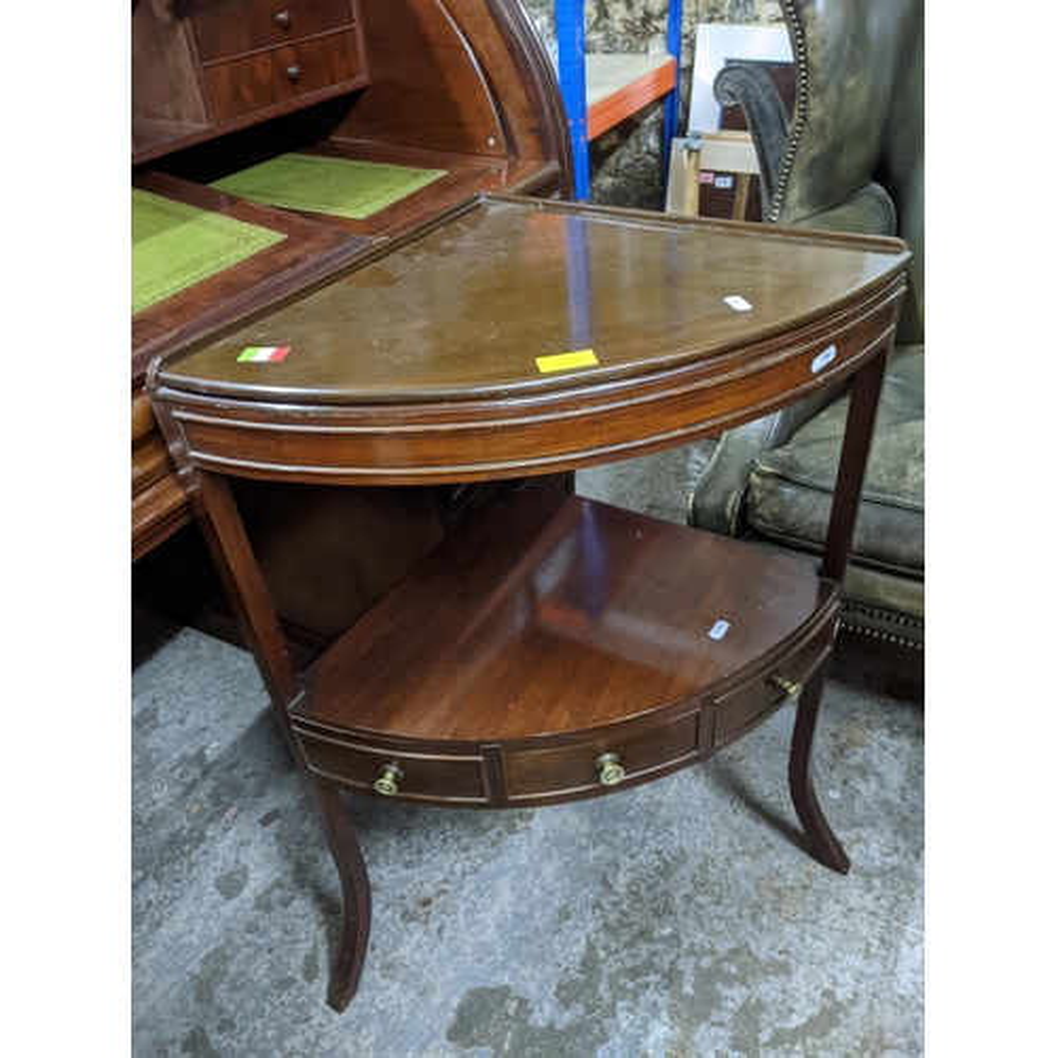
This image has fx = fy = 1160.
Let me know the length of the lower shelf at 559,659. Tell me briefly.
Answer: In real life, the lower shelf at 559,659 is about 51.6 cm long.
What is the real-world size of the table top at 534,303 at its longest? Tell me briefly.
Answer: Measured end to end, the table top at 534,303 is approximately 58.1 cm.
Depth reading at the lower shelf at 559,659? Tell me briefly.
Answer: The camera is separated from the lower shelf at 559,659 by 107.2 cm.
